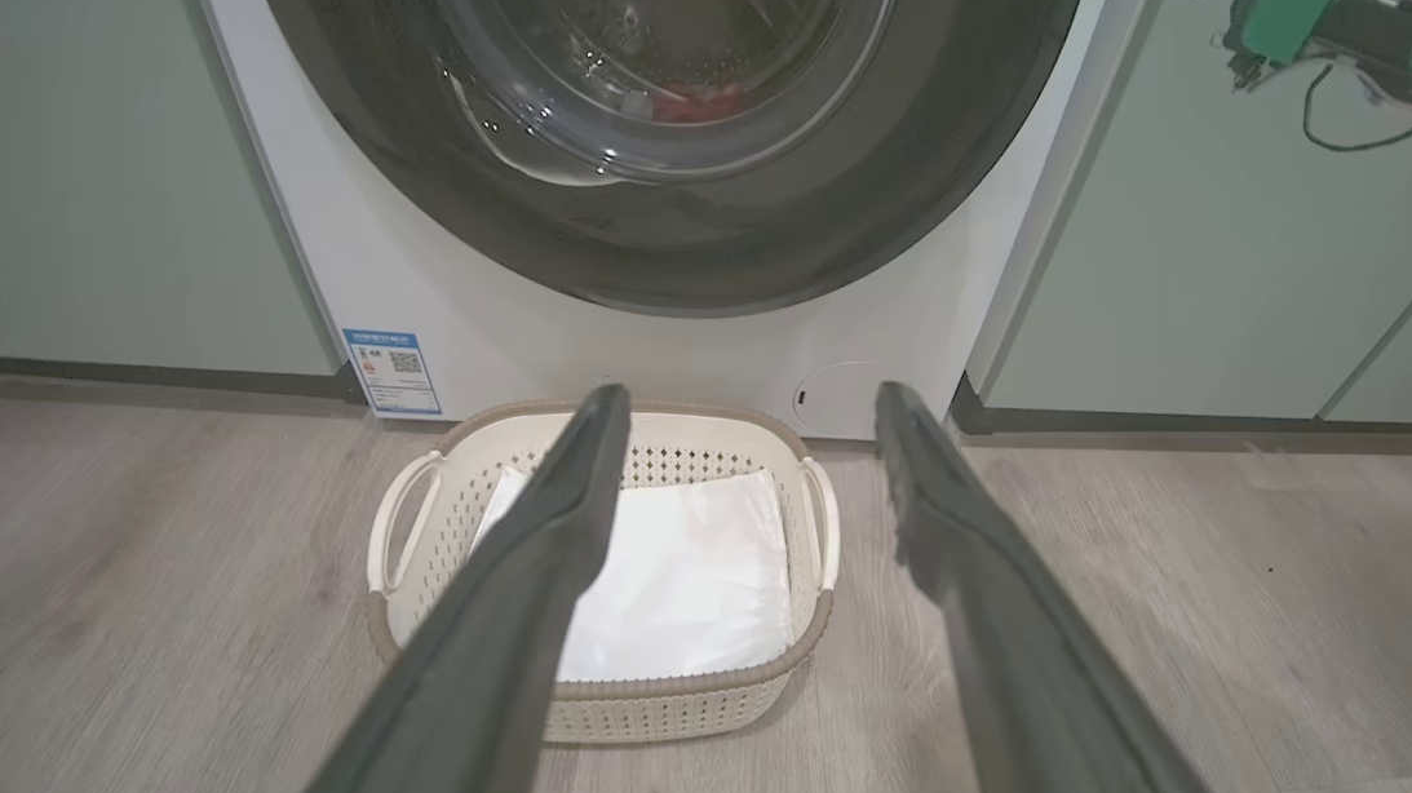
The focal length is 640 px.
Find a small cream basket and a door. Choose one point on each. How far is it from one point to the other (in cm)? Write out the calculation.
Small cream basket: pixel (672, 709), depth: about 40.3 cm
Door: pixel (879, 191), depth: about 46.6 cm
Difference in the image plane: about 37.4 cm
Depth difference = 46.6 - 40.3 = 6.3 cm
Distance = sqrt(difference in the image plane^2 + depth difference^2) = sqrt(37.4^2 + 6.3^2) = 37.9 cm
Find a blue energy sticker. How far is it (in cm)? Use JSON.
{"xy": [390, 372], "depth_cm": 63.0}
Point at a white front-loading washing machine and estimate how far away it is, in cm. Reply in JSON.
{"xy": [491, 335], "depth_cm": 59.9}
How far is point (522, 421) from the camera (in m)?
0.54
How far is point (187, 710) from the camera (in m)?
0.46
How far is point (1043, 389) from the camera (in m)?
0.67
